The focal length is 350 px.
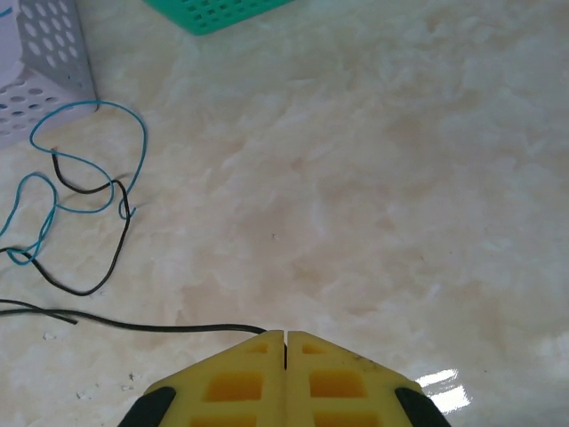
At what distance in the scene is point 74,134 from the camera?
11.82 inches

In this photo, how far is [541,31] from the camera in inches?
9.95

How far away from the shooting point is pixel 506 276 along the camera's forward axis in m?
0.24

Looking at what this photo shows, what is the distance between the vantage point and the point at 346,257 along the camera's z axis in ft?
0.83

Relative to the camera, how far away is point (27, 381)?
0.910 feet

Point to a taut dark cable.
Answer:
[178,327]

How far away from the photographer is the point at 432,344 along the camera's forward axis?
9.33 inches

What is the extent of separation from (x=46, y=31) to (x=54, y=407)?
28.6 cm

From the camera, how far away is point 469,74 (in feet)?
0.84

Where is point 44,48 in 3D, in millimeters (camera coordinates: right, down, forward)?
(-171, -120, 247)

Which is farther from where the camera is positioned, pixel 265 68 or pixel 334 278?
pixel 265 68

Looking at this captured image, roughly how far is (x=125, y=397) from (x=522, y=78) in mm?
377

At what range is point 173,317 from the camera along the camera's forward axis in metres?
0.27

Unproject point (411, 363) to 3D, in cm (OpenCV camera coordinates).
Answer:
(8.6, 10.0, 23.7)

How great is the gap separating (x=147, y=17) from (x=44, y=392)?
0.32 meters

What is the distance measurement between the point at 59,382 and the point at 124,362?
0.192 feet

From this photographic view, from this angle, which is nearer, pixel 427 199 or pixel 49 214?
pixel 427 199
